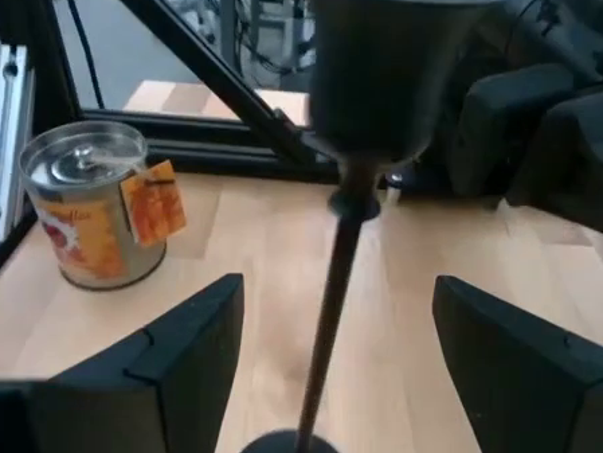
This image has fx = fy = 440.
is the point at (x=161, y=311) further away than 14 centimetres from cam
Yes

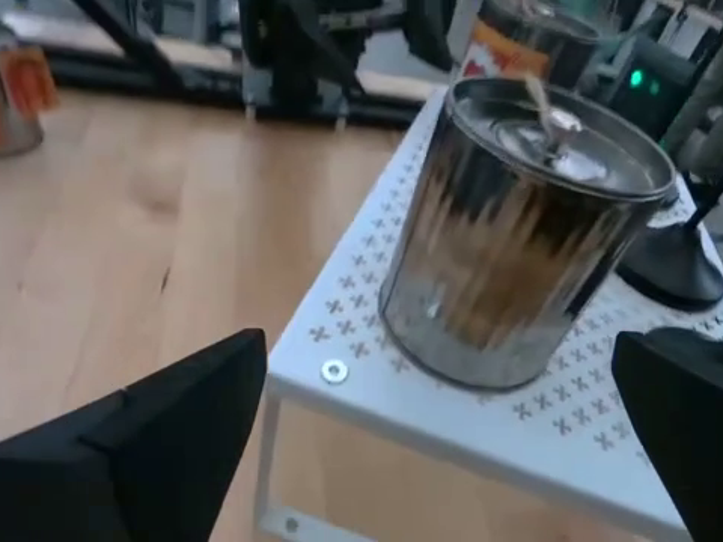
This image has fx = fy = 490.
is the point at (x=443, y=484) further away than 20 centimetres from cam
Yes

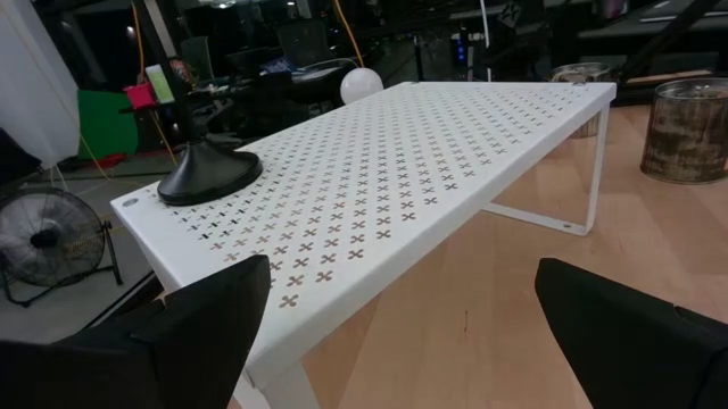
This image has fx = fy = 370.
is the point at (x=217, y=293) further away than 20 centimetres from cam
No

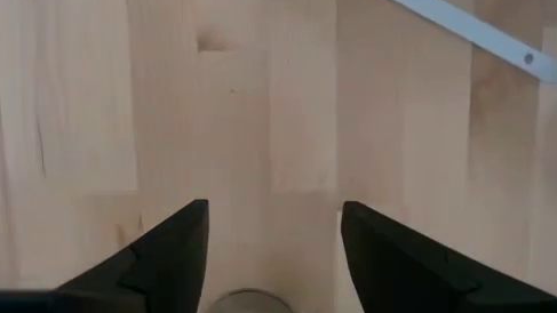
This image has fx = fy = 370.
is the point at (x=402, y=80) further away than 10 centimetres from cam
Yes

